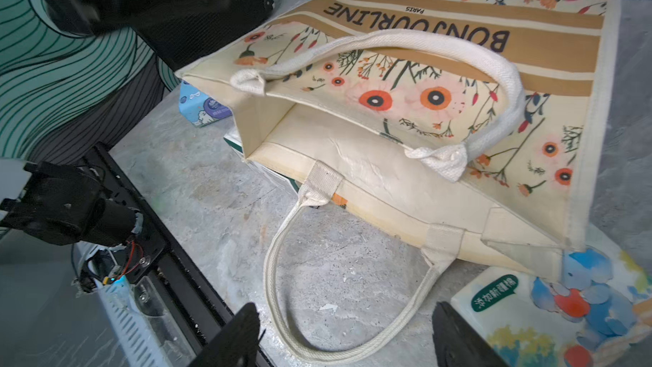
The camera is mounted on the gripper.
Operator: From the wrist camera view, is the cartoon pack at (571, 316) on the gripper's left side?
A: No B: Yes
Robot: A
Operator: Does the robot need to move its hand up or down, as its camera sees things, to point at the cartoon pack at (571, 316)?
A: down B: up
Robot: A
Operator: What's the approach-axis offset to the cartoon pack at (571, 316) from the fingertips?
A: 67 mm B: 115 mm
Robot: A
